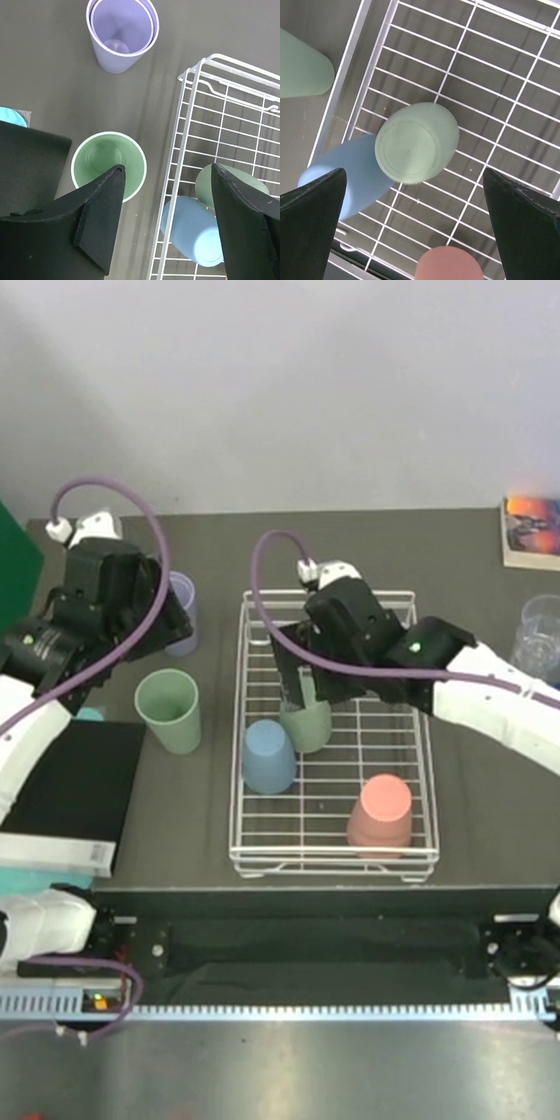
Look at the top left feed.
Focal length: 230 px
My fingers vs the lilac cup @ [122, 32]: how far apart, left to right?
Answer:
Left 73 mm.
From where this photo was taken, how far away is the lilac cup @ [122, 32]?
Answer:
About 360 mm.
